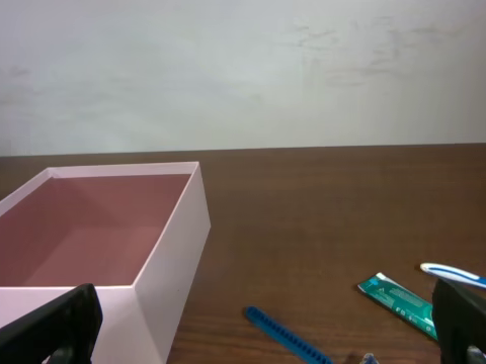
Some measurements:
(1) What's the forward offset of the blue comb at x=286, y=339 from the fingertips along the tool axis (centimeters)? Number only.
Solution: 11.8
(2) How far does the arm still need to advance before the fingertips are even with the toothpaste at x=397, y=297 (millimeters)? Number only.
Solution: 148
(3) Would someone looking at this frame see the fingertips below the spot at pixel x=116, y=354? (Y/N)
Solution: N
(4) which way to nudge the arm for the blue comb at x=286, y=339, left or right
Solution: right
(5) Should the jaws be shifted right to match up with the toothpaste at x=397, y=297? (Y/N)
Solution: Y
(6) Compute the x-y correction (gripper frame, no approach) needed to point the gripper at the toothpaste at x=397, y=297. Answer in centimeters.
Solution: right 12.2, down 14.2
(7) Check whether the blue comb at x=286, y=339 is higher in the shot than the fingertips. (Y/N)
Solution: N
